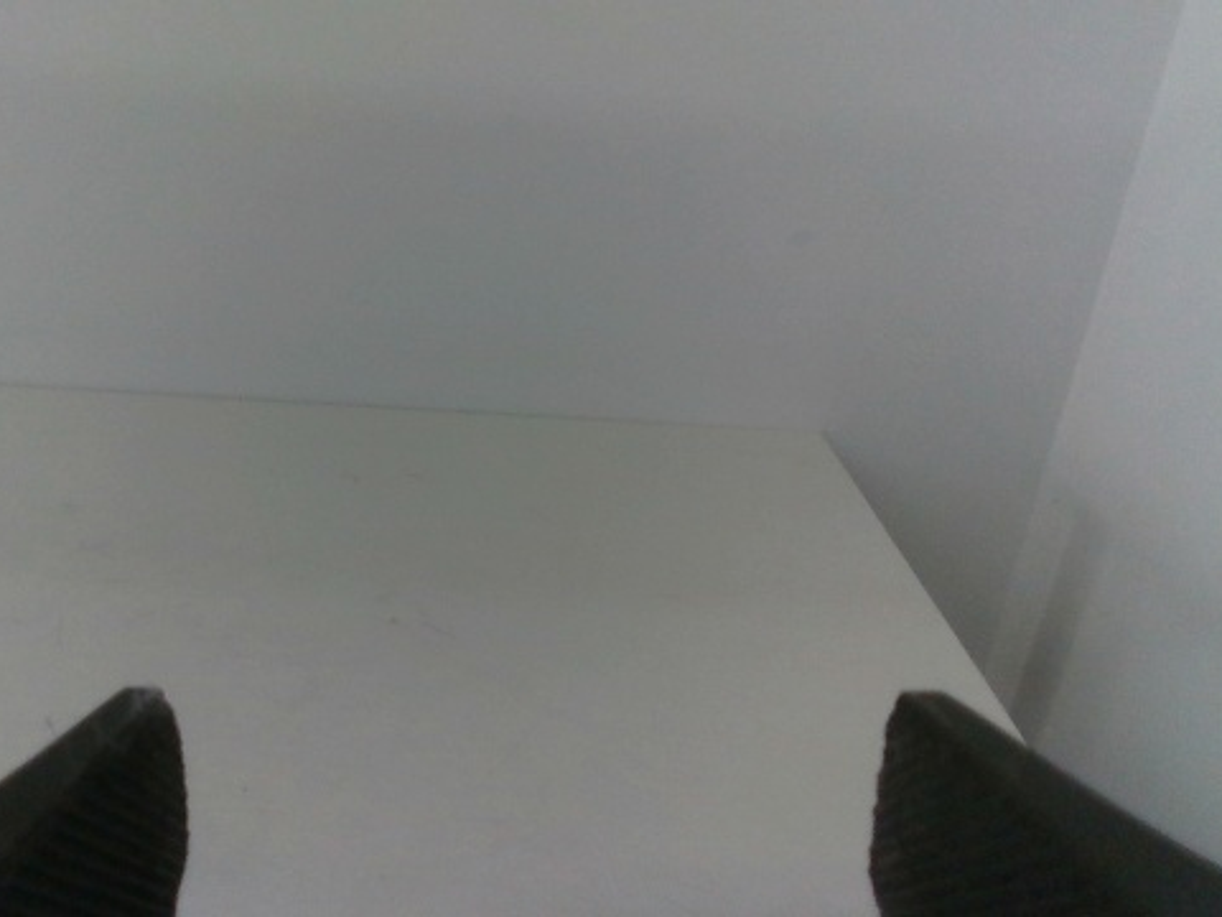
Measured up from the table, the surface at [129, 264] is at 77 mm.
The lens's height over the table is 249 mm.
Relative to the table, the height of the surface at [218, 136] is 149 mm.
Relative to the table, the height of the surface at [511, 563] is 0 mm.
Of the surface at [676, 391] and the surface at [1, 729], the surface at [676, 391] is higher.
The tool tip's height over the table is 172 mm.
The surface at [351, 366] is 25 mm above the table.
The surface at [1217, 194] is 164 mm above the table.
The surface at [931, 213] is 132 mm above the table.
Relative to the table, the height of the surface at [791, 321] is 67 mm.
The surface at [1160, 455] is 38 mm above the table.
